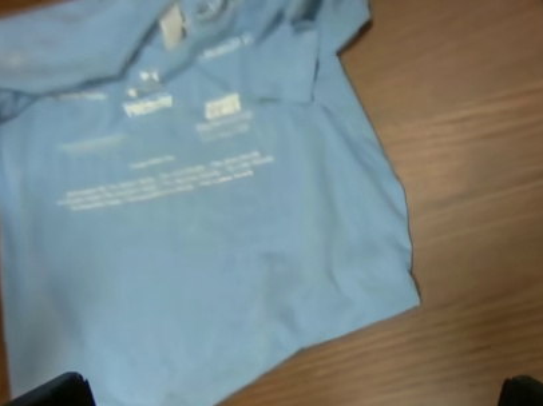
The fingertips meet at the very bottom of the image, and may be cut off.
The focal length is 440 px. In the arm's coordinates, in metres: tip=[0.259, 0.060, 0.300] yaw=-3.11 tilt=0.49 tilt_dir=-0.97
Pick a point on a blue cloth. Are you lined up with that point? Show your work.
Blue cloth: pixel (205, 242)
Where the gripper would land: (392, 271)
Error right in the image ≈ -0.188 m
Error up in the image ≈ 0.024 m
Image right, in the arm's axes = (cos(yaw), sin(yaw)) = (cos(-3.11), sin(-3.11)) = (-1.000, -0.032)
Image up, in the arm's axes = (-sin(yaw), cos(yaw)) = (0.032, -1.000)
Move = error right × image right + error up × image up = -0.188 × (-1.000, -0.032) + 0.024 × (0.032, -1.000) = (0.189, -0.018) m
Target = tip + move = (0.259, 0.060) + (0.189, -0.018) = (0.448, 0.042) m
Length of the move = √(0.189² + (-0.018)²) = 0.190 m
Lined up (within 0.02 m)? 0.190 ≥ 0.02, so no
